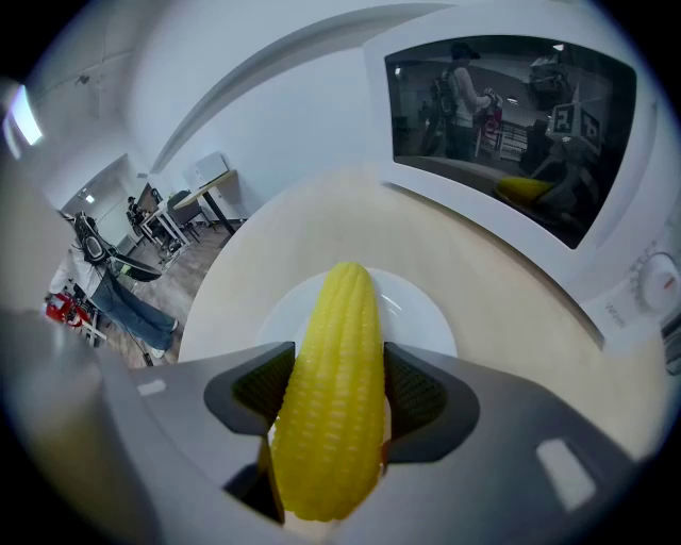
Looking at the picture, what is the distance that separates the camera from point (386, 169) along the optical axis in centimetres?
25.7

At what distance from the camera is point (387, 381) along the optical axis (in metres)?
0.075

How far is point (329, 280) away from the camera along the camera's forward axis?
116 mm

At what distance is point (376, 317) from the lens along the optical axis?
9.9 centimetres

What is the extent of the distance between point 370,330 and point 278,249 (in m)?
0.181

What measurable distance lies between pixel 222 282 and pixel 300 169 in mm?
1313

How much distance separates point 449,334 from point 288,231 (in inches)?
9.67

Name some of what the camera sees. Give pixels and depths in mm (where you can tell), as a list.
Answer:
- plate (422, 311): 118 mm
- corn cob (337, 320): 90 mm
- table (501, 309)

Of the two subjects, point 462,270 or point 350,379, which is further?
point 462,270

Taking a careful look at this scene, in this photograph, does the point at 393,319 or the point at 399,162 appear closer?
the point at 393,319

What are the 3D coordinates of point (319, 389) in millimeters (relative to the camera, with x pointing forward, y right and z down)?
(64, -10, 57)

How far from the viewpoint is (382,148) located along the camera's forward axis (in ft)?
0.765

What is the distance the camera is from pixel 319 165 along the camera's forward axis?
112.3 cm

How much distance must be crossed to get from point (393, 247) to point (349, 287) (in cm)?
10.2

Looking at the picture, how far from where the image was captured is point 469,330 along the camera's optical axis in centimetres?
10.7

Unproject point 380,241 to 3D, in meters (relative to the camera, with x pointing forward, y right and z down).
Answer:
(0.195, 0.049, -0.032)

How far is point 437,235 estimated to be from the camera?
0.183 m

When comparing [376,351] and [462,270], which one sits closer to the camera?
[376,351]
